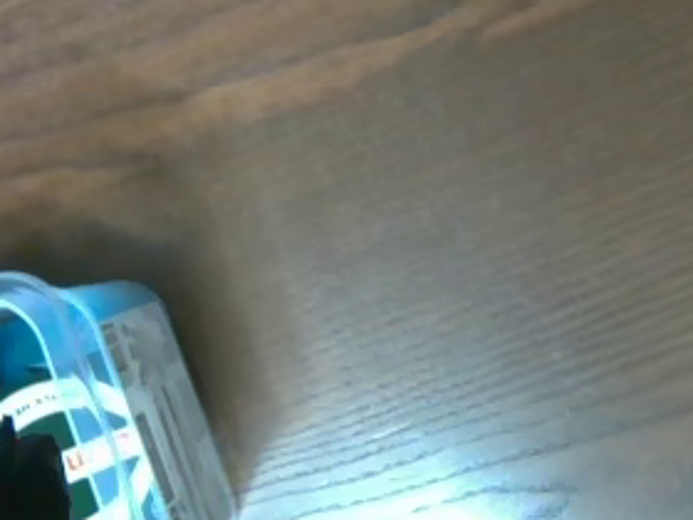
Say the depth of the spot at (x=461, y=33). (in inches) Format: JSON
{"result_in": 12.1}
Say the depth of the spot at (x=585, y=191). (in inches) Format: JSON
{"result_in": 11.9}
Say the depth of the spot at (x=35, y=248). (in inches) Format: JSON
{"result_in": 13.6}
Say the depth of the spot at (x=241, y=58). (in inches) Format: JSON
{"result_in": 12.8}
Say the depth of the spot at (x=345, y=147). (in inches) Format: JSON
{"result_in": 12.6}
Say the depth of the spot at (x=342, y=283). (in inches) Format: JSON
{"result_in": 12.8}
